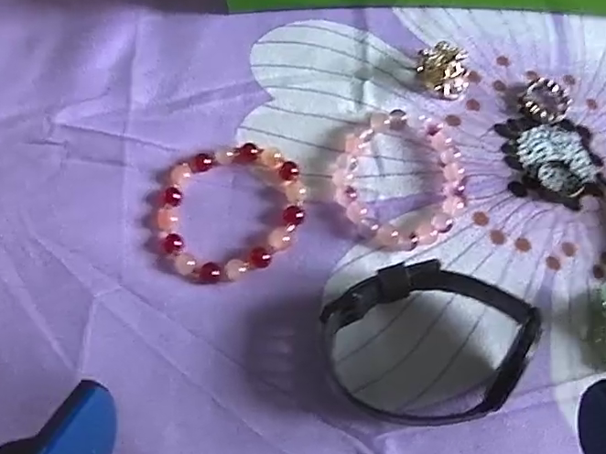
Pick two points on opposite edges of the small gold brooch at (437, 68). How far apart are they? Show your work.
Real size ≈ 2.5 cm
Edges: (415, 60), (468, 80)
Size in the image = √((468 − 415)² + (80 − 60)²) = 57 px
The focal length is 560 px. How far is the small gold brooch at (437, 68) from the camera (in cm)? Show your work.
Depth = focal length × real size / size in the image = 560 × 2.5 / 57 = 24.6 cm
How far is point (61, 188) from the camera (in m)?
0.219
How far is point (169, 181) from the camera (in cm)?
22.1
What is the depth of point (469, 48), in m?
0.250
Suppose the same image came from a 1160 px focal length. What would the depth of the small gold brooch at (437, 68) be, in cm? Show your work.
Depth = focal length × real size / size in the image = 1160 × 2.5 / 57 = 50.9 cm
